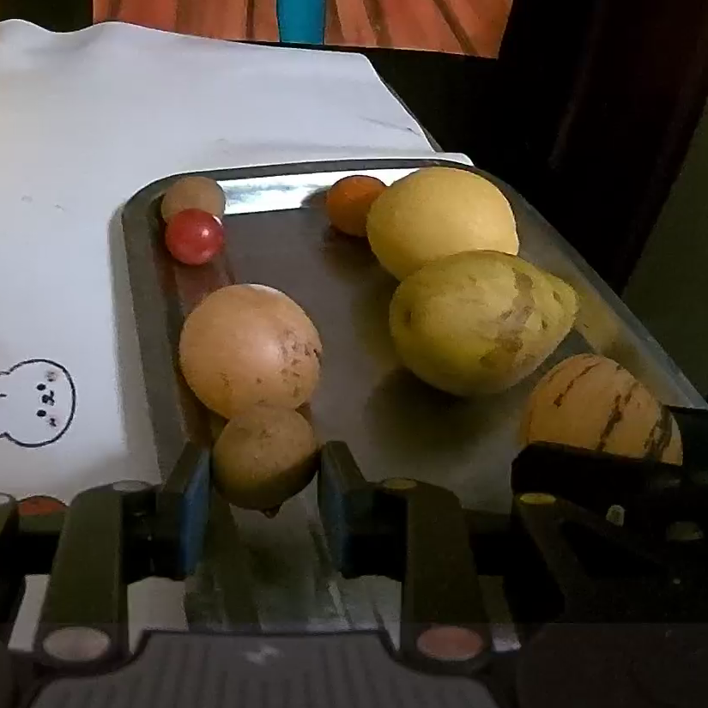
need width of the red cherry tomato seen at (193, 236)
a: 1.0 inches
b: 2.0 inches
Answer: a: 1.0 inches
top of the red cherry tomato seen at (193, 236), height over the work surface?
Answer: 0.8 inches
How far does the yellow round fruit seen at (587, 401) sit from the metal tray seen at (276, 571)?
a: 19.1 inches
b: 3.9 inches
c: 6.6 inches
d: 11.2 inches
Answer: b: 3.9 inches
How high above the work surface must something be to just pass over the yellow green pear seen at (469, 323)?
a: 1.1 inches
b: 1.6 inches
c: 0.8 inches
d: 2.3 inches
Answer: d: 2.3 inches
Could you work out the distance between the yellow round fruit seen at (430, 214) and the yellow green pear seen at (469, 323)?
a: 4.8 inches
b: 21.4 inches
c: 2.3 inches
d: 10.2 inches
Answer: c: 2.3 inches
